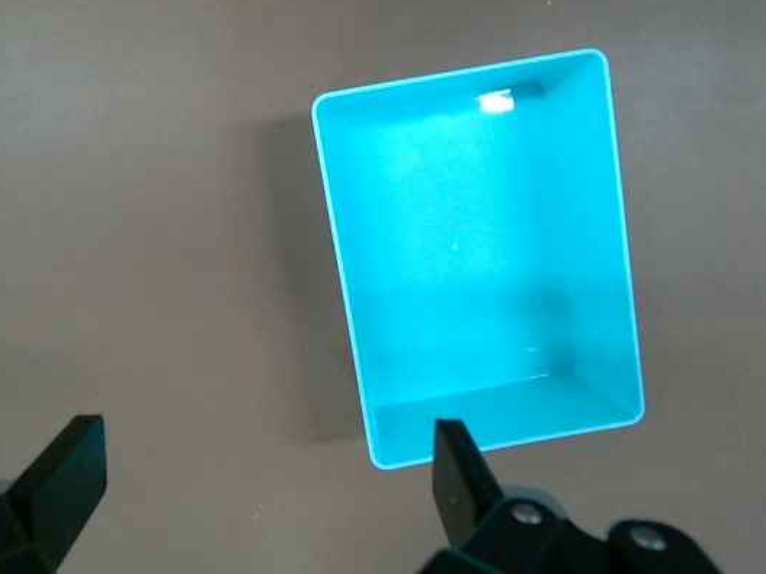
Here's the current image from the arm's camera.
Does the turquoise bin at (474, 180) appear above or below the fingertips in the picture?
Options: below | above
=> above
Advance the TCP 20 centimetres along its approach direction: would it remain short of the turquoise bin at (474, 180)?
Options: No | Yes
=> Yes
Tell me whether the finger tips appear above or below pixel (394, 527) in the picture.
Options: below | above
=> above
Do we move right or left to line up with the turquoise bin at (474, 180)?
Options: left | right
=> right
